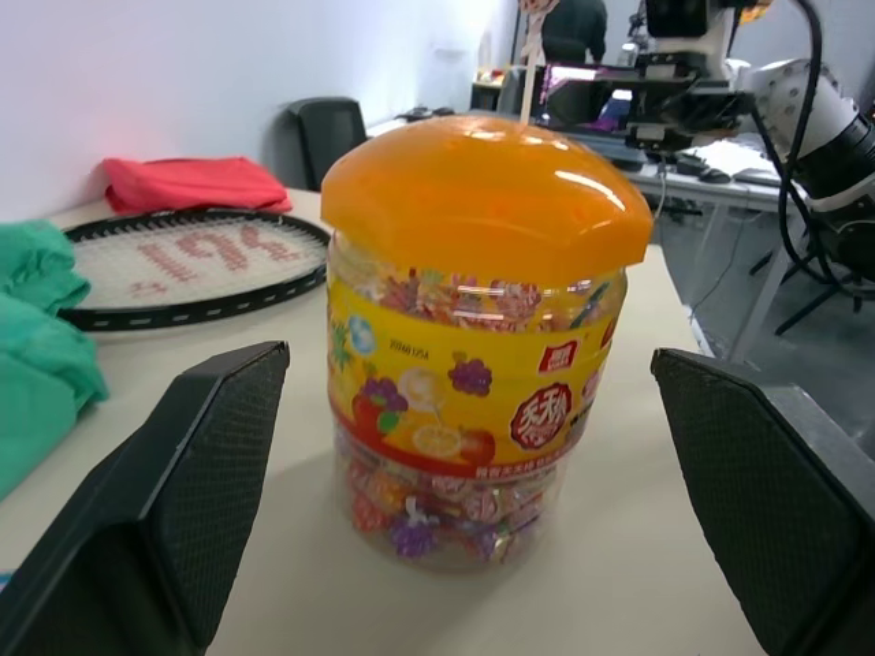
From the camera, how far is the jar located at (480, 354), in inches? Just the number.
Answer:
7.3
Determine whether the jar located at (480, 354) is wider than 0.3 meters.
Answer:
No.
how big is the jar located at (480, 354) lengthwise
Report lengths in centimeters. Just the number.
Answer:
19.0
